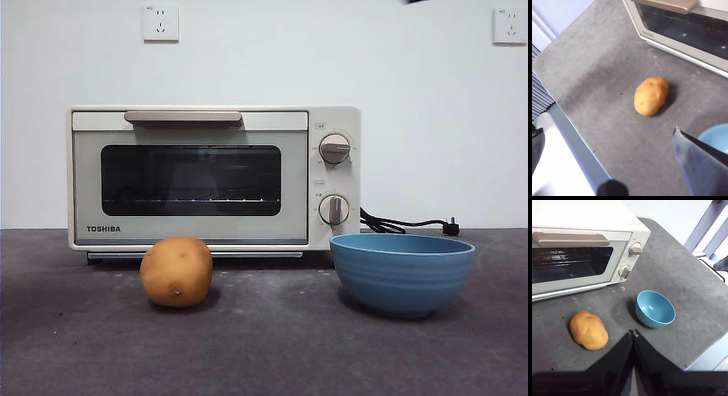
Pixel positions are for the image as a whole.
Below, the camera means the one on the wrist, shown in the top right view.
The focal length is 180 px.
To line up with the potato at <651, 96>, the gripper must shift right.
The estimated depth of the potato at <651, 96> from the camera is 38.1 cm.
